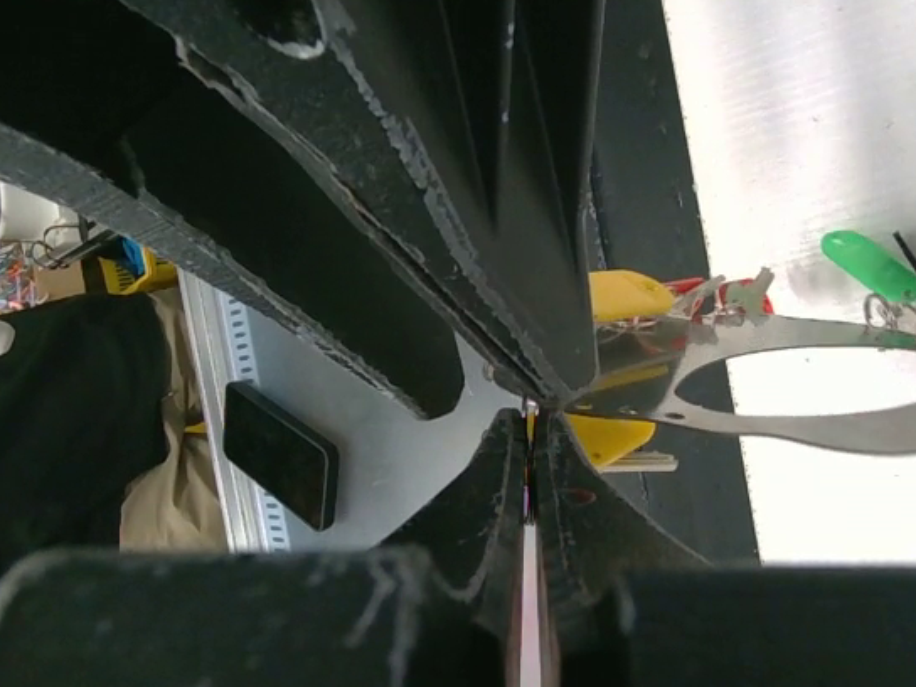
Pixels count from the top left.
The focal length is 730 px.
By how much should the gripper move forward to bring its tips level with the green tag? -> 148 mm
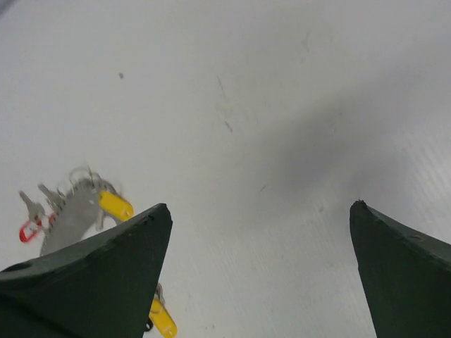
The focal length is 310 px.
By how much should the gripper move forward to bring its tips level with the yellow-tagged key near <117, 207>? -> 106 mm
